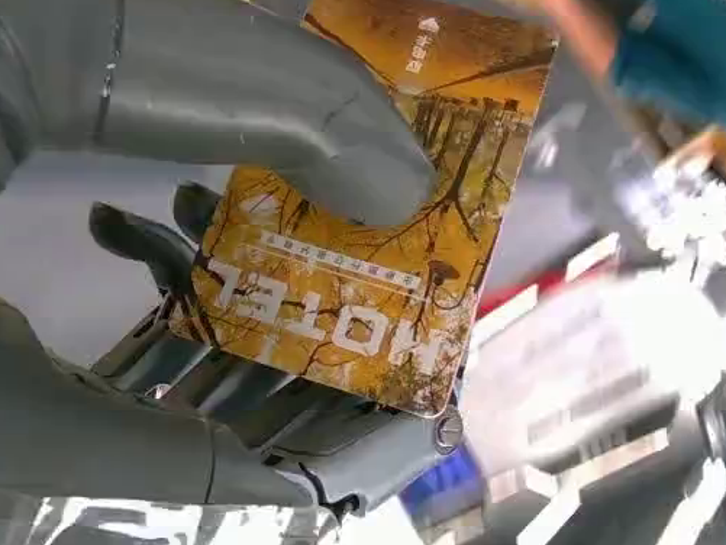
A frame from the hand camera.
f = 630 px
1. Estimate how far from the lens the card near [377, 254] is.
approx. 11.7 cm
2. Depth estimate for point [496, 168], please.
approx. 11.8 cm
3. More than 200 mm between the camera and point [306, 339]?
no
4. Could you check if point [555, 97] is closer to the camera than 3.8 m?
yes
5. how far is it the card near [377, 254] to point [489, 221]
approx. 2.2 cm
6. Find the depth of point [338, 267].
approx. 11.8 cm
